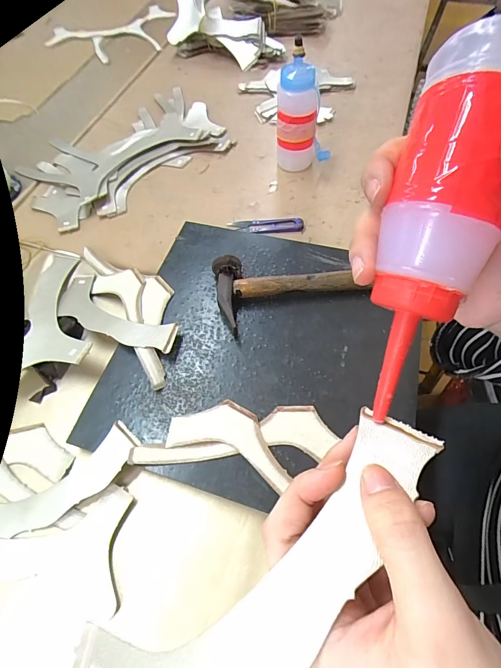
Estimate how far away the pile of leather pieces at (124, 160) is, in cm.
59.9
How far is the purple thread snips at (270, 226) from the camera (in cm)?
49.7
